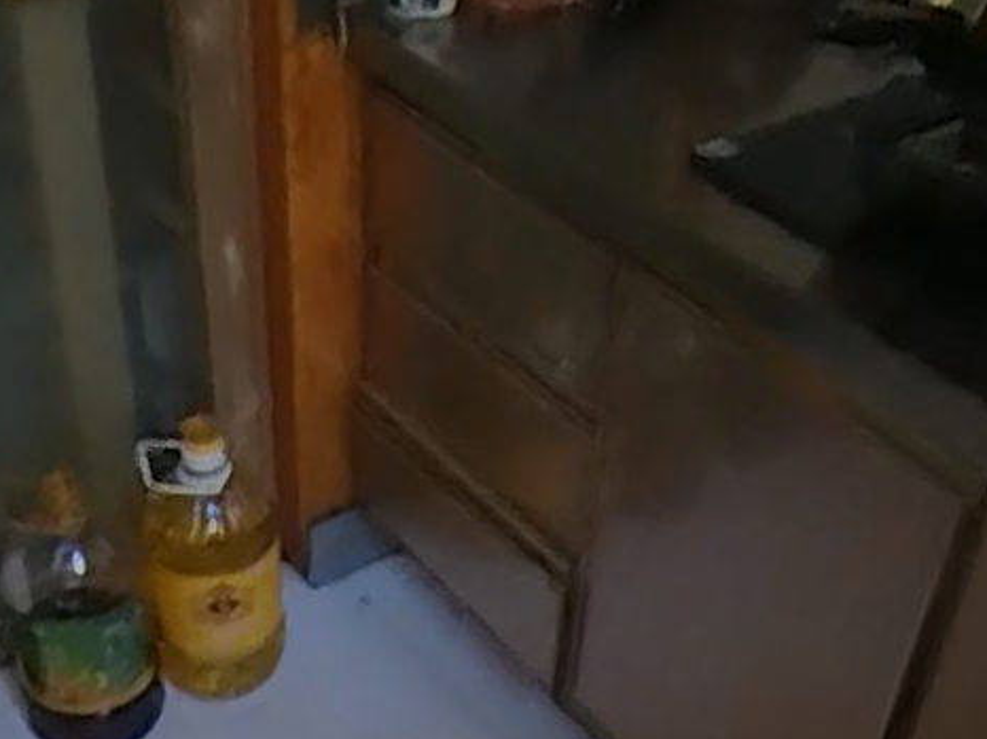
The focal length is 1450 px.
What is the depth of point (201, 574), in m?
1.64
